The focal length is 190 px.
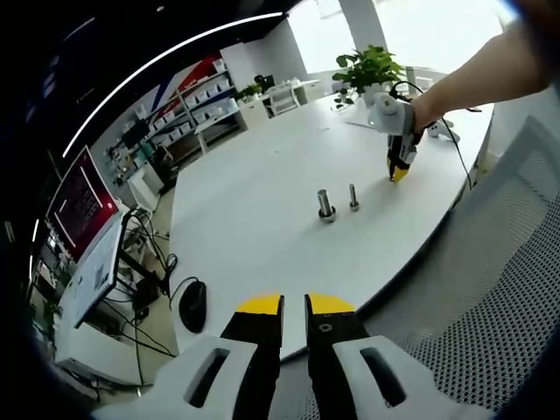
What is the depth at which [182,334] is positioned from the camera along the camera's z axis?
0.272 m

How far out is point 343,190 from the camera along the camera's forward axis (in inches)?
16.52

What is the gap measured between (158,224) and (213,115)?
3.283 metres

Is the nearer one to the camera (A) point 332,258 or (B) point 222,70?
(A) point 332,258

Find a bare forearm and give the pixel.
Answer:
(477, 74)

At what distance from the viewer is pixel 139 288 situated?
1.423m

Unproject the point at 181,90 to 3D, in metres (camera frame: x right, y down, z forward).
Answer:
(-3.063, -3.432, 3.680)

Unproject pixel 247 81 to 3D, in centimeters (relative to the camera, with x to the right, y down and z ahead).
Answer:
(-119.5, -359.7, 406.4)

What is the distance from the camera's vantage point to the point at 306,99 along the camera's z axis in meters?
2.846

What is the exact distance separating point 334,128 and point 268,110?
263.6cm

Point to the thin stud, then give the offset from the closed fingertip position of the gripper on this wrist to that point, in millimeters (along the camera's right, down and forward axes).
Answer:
(353,198), offset (130, -80, 233)

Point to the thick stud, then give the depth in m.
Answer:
(325, 206), 0.348 m

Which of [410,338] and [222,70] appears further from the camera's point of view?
[222,70]

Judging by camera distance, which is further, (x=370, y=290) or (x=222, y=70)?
(x=222, y=70)

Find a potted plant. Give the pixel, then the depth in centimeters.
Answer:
(368,71), 69.3 centimeters

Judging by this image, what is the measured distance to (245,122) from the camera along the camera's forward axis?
106.73 inches

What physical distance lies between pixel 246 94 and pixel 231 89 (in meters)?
1.836

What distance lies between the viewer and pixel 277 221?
1.366ft

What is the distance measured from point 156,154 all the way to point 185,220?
162.90 inches

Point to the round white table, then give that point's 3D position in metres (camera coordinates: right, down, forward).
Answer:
(254, 210), at (-0.095, -0.006, 0.475)

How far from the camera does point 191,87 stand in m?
3.676

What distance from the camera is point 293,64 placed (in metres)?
3.525

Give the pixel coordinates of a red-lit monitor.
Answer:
[80,203]
